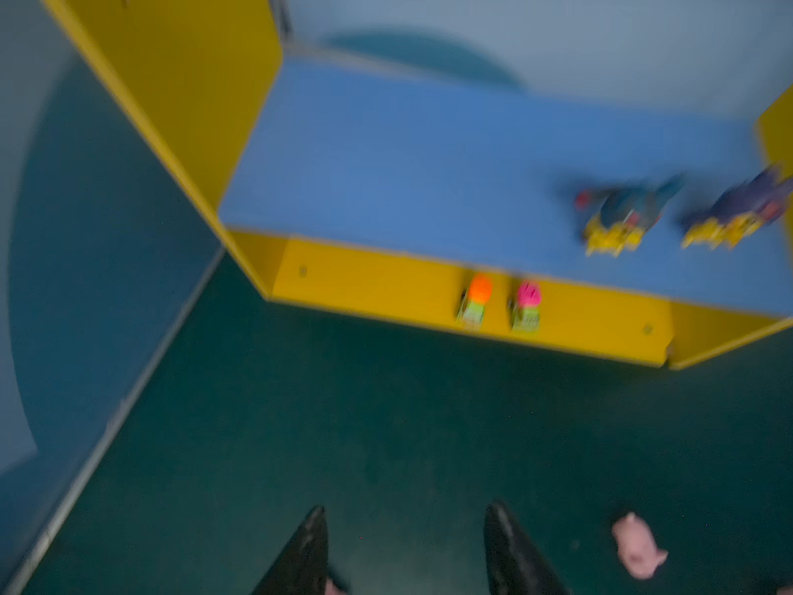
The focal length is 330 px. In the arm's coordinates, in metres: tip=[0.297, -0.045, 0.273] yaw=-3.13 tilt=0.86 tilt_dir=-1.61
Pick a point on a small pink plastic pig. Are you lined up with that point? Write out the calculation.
Small pink plastic pig: at (639, 554)
Where the gripper would land if it went straight down: (391, 481)
Offset right in the picture: about 0.225 m
Offset up in the picture: about -0.058 m
Picture right, in the arm's axes = (cos(yaw), sin(yaw)) = (cos(-3.13), sin(-3.13)) = (-1.000, -0.012)
Picture up, in the arm's axes = (-sin(yaw), cos(yaw)) = (0.012, -1.000)
Move = offset right * picture right + offset up * picture up = 0.225 * (-1.000, -0.012) + (-0.058) * (0.012, -1.000) = (-0.226, 0.055) m
Goal = tip + move = (0.297, -0.045) + (-0.226, 0.055) = (0.071, 0.010) m
Length of the move = sqrt((-0.226)^2 + 0.055^2) = 0.233 m
Lined up (within 0.02 m)? 0.233 >= 0.02, so no
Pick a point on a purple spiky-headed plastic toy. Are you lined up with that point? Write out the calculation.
Purple spiky-headed plastic toy: at (752, 205)
Where the gripper would land if it went straight down: (391, 481)
Offset right in the picture: about 0.240 m
Offset up in the picture: about 0.163 m
Picture right, in the arm's axes = (cos(yaw), sin(yaw)) = (cos(-3.13), sin(-3.13)) = (-1.000, -0.012)
Picture up, in the arm's axes = (-sin(yaw), cos(yaw)) = (0.012, -1.000)
Move = offset right * picture right + offset up * picture up = 0.240 * (-1.000, -0.012) + 0.163 * (0.012, -1.000) = (-0.238, -0.166) m
Goal = tip + move = (0.297, -0.045) + (-0.238, -0.166) = (0.059, -0.211) m
Length of the move = sqrt((-0.238)^2 + (-0.166)^2) = 0.290 m
Lined up (within 0.02 m)? 0.290 >= 0.02, so no
